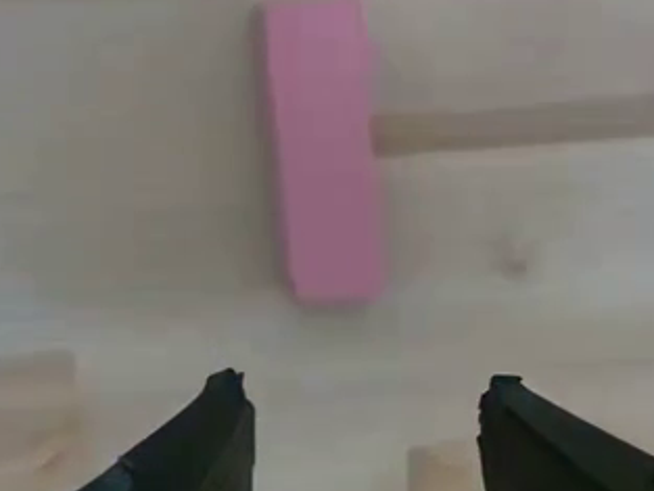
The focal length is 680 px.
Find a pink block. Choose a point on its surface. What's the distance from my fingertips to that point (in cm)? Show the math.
Where the fingertips would meet: at (369, 404), depth ≈ 11.0 cm
Pink block: at (327, 143), depth ≈ 17.8 cm
Forward = object depth − fingertip depth = 17.8 − 11.0 = 6.8 cm
Right of the fingertips ≈ -0.5 cm
Down from the fingertips ≈ -5.7 cm
Total distance = √(forward² + right² + down²) = √(6.8² + (-0.5)² + (-5.7)²) = 8.9 cm
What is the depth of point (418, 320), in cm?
19.5
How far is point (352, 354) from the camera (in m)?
0.19
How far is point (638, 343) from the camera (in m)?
0.21
